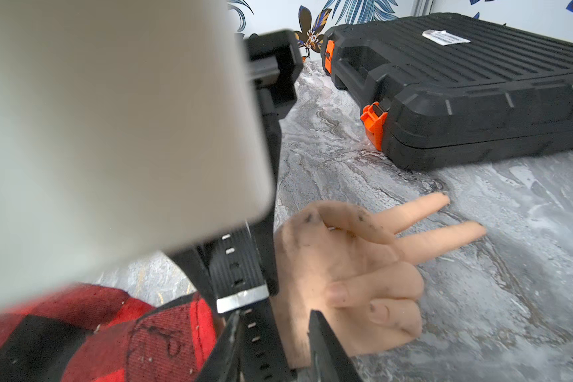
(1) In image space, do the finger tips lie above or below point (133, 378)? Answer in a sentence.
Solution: In the image, the finger tips are above point (133, 378).
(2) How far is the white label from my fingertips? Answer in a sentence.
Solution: From the end effector fingertips to the white label it is 0.436 meters.
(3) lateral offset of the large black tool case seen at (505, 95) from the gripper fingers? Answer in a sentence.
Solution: The left/right gap between the gripper fingers and the large black tool case measures 0.217 meters right.
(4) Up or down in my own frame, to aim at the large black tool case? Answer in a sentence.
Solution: Going by the hand-eye camera, the hand must shift toward the large black tool case up.
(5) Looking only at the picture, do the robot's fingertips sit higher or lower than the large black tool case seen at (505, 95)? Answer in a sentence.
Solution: In the picture, the robot's fingertips appear lower than the large black tool case seen at (505, 95).
